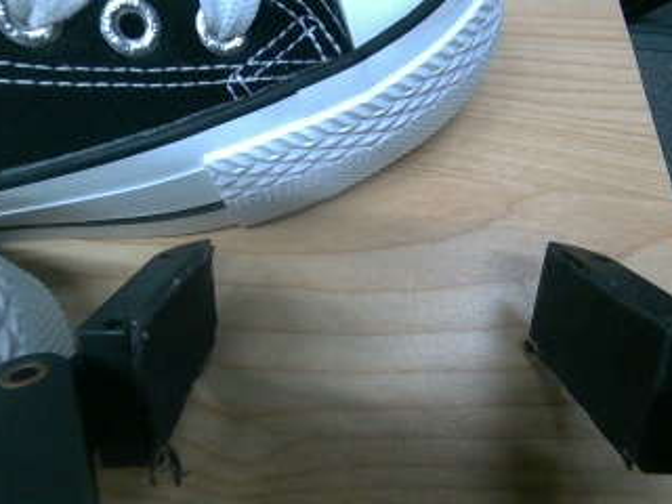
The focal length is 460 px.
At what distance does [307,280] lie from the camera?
0.367 ft

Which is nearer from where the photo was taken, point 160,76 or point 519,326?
point 160,76

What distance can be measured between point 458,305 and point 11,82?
0.101 metres

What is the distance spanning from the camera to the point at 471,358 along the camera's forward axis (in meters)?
0.104

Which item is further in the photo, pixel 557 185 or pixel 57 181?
pixel 557 185

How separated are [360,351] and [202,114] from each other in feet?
0.199

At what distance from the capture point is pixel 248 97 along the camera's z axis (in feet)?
0.294

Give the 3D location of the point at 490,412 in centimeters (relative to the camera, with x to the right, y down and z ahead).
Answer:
(3.3, 3.5, 9.9)

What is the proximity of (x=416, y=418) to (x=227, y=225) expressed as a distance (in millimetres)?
64

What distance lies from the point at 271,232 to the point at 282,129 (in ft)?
0.108

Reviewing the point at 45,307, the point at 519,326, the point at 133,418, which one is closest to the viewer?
the point at 133,418

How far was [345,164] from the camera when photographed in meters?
0.105

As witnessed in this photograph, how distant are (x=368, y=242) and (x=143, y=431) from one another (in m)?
0.070

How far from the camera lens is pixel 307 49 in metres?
0.091

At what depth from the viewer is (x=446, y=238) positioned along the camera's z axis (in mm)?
118

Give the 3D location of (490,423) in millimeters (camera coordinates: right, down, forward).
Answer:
(33, 37, 98)

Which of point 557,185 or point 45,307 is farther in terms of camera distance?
point 557,185

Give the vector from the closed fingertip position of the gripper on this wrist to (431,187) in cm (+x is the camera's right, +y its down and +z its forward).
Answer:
(1.9, -2.4, 1.3)

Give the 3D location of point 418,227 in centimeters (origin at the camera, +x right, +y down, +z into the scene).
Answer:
(2.2, -0.6, 11.9)

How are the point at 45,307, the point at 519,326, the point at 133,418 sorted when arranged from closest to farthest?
the point at 133,418 < the point at 45,307 < the point at 519,326

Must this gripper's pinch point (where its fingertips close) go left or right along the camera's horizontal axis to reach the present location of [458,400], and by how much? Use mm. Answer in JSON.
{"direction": "right", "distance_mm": 20}

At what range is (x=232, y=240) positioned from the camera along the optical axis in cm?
11.7

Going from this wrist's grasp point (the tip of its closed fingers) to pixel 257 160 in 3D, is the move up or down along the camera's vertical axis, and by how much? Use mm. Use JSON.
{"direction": "up", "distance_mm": 25}

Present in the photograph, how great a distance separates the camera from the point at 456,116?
0.137 m

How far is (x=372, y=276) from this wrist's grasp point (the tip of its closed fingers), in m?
0.002

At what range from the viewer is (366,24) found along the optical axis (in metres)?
0.093
